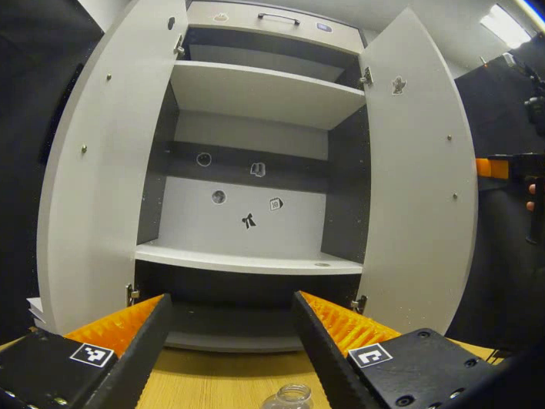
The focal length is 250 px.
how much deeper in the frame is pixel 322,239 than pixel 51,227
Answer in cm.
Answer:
Just about 59.0cm.
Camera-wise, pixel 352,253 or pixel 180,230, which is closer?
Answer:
Pixel 352,253 sits closer.
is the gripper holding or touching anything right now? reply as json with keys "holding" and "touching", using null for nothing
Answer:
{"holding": null, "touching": null}
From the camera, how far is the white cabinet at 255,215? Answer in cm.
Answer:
The depth is 68.1cm.
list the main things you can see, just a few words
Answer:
open cabinet, shelves, stickers, glass jar, wooden surface, gripper fingers
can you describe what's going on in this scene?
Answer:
a light-coloured cabinet stands with both doors wide open, showing mostly empty shelves with a few stickers on the back panel and doors. two black and orange gripper fingers reach in from the bottom over a yellowish wooden surface, with a clear glass jar partly visible at the bottom edge. dark curtains or panels hang on either side.
